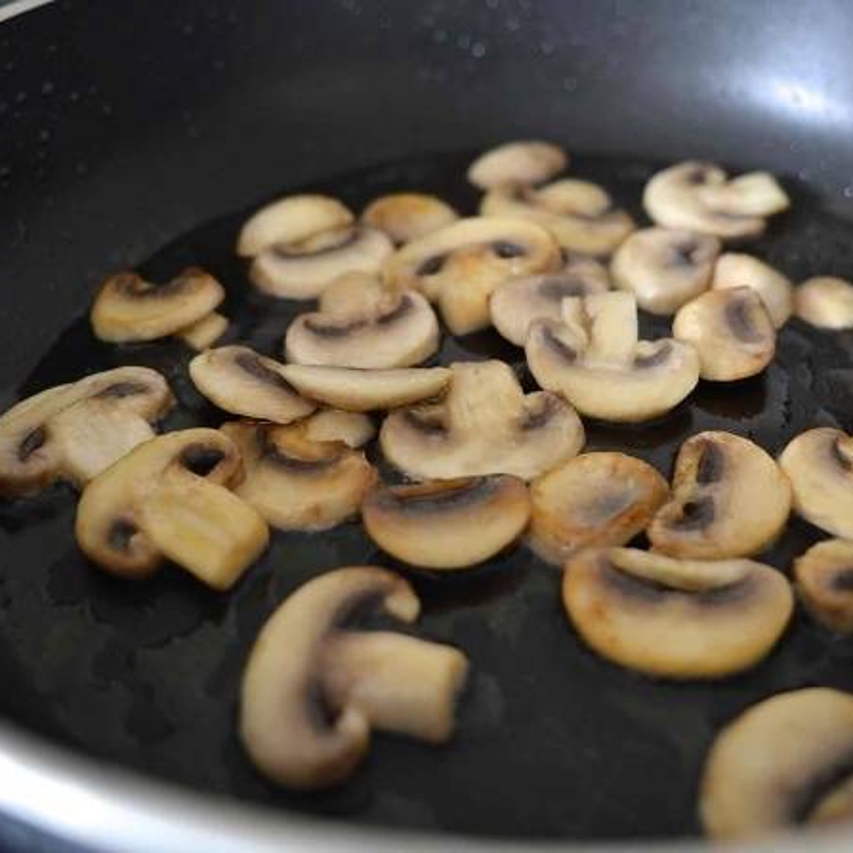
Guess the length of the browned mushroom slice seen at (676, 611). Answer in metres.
0.038 m
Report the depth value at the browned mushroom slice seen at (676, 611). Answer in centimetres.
31.8 cm
